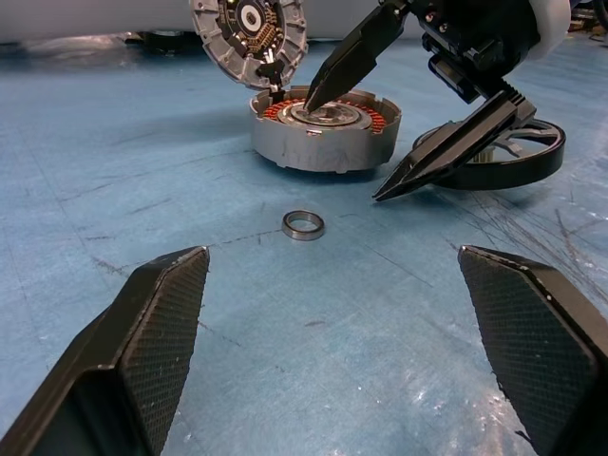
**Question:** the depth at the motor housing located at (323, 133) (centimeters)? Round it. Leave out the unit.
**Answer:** 20

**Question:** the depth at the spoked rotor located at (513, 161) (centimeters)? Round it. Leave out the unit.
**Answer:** 19

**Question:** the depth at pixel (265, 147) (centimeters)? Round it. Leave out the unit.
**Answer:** 22

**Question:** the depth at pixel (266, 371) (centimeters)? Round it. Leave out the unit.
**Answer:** 12

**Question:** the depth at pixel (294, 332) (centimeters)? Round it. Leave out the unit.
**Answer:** 13

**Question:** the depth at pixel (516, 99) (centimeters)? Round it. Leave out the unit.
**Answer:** 18

